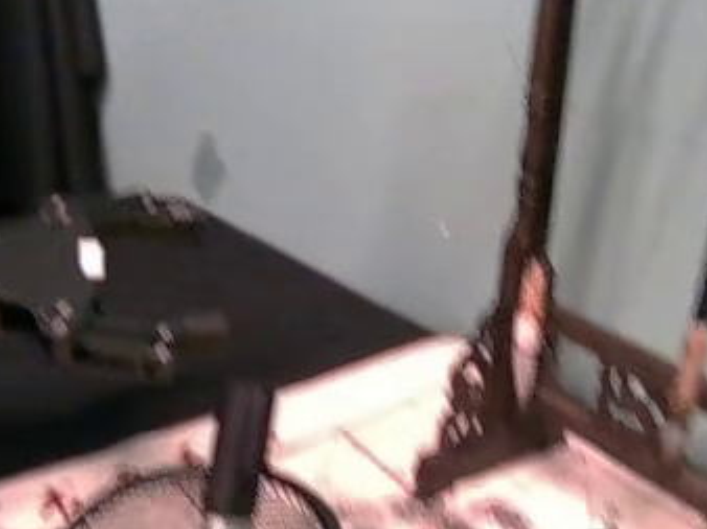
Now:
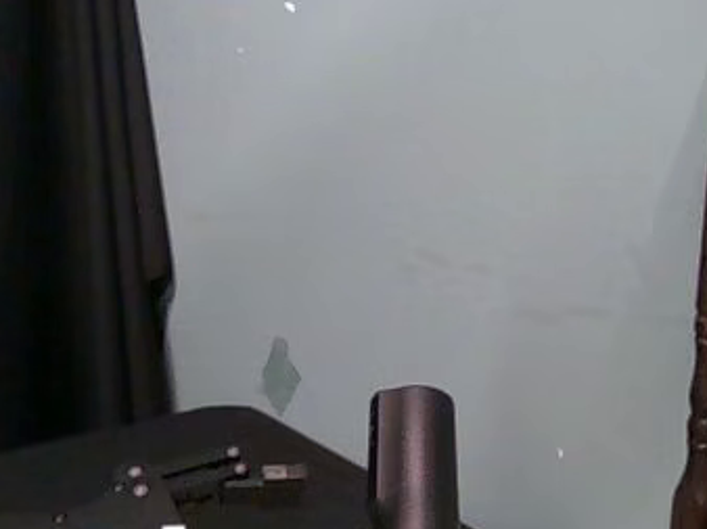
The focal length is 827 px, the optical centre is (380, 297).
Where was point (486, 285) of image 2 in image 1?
[388, 78]
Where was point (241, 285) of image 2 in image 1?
[171, 80]
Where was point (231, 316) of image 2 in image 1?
[162, 111]
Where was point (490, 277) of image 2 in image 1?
[391, 70]
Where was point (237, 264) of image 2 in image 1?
[167, 59]
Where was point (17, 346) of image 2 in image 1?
out of view
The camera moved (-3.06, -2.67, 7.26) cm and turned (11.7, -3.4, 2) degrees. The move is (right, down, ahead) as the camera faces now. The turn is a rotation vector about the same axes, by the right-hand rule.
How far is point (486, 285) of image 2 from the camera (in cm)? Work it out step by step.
Match in image 1: (388, 78)
Lens distortion: small
Corrected for the turn = (388, 78) rotated by (-11.7, 3.4, -2) degrees = (432, 251)
Disparity in x = 432 - 486 = -54 px
Pixels from centre = 432 - 380 = 52 px
Depth = (focal length * move right - pixels from centre * move ahead) / disparity = (827 * (-3.06) - 52 * 7.26) / (-54) = (-2530.62 - 377.52) / (-54) = -2908.14 / (-54) = 53.9 cm
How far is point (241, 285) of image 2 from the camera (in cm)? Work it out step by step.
Match in image 1: (171, 80)
Lens distortion: small
Corrected for the turn = (171, 80) rotated by (-11.7, 3.4, -2) degrees = (224, 261)
Disparity in y = 261 - 285 = -24 px
Pixels from centre = 261 - 297 = -36 px
Depth = (focal length * move down - pixels from centre * move ahead) / disparity = (827 * (-2.67) - (-36) * 7.26) / (-24) = (-2208.09 - (-261.36)) / (-24) = -1946.73 / (-24) = 81.1 cm
